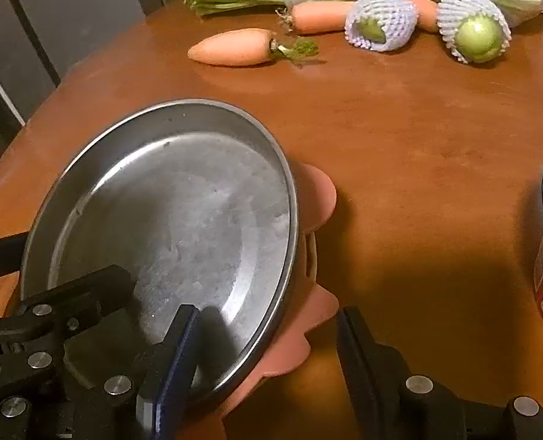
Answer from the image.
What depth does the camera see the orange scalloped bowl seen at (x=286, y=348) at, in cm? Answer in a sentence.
The orange scalloped bowl seen at (x=286, y=348) appears at a camera distance of 10.9cm.
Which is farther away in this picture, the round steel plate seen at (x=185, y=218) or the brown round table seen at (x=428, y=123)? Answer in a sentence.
Comparing the round steel plate seen at (x=185, y=218) with the brown round table seen at (x=428, y=123), the object at greater depth is the brown round table.
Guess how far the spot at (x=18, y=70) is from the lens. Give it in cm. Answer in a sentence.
The distance from the camera to the spot at (x=18, y=70) is 103.5cm.
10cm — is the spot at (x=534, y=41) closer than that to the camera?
no
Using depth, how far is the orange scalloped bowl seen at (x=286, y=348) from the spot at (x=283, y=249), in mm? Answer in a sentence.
Measured in 3D, the distance from the orange scalloped bowl seen at (x=286, y=348) to the spot at (x=283, y=249) is 36mm.
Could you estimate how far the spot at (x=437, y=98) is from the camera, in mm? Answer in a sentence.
Seen from the camera, the spot at (x=437, y=98) lies at a depth of 236mm.
